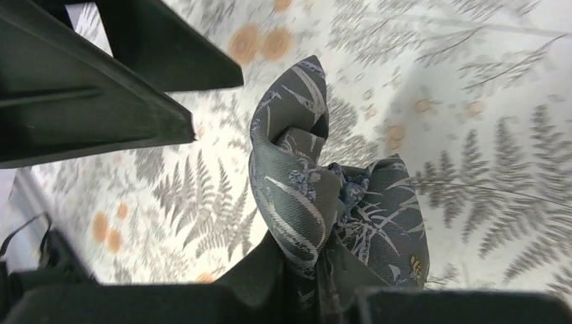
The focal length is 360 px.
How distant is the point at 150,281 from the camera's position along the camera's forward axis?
393mm

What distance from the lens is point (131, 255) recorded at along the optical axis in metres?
0.421

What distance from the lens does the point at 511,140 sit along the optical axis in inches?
7.97

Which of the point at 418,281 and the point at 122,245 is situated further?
the point at 122,245

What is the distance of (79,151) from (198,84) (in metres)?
0.093

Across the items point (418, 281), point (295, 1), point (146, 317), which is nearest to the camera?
point (146, 317)

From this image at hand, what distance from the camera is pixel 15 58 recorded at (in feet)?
0.446

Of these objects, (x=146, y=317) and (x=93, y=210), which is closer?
(x=146, y=317)

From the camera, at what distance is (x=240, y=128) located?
0.338m

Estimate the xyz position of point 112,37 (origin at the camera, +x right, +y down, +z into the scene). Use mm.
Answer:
(-100, -72, 218)

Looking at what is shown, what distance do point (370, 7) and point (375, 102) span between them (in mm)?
74

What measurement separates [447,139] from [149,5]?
192 millimetres

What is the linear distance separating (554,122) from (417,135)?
0.249 ft

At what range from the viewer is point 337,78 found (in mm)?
281

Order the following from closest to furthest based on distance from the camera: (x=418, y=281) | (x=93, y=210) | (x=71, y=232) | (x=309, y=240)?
(x=309, y=240)
(x=418, y=281)
(x=93, y=210)
(x=71, y=232)

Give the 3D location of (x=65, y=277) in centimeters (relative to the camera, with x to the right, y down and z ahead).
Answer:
(-28.5, 15.0, 47.3)

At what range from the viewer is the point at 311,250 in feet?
0.304

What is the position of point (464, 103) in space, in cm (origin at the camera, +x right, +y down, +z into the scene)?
(11.2, -3.7, 22.1)

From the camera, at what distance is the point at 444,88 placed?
0.754 feet

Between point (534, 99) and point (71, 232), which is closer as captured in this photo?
point (534, 99)

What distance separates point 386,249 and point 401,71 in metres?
0.164

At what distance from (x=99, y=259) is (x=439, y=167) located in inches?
16.86

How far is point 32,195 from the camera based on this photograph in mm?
614
